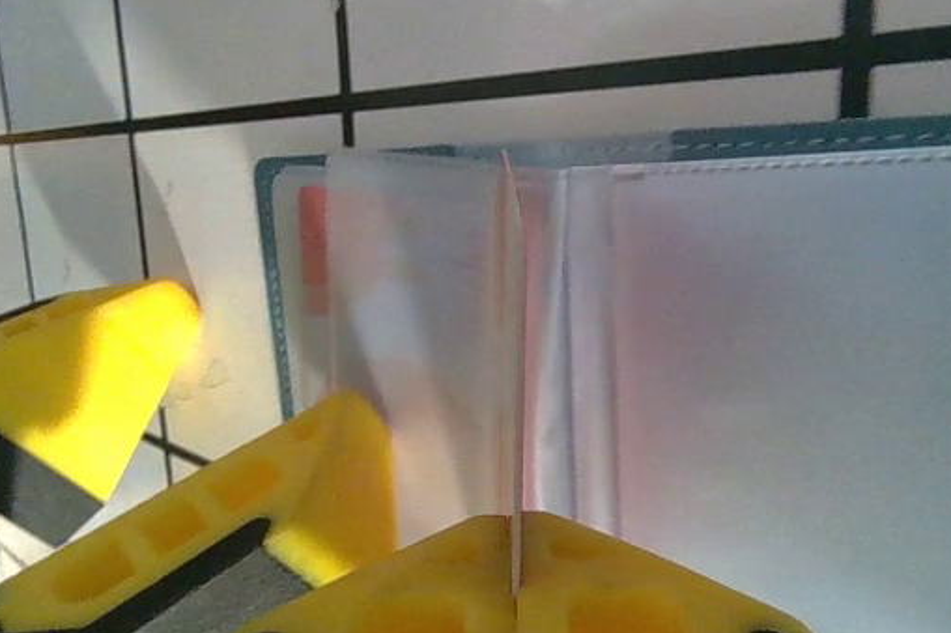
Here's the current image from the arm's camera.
Question: If you push the card holder at [871, 142] toward the centre of the photo, on which side of it are you, right or left?
Answer: right

Question: If the goal is to get the card holder at [871, 142] nearer the photo's vertical midline, should I tap its left or right side?
Answer: right

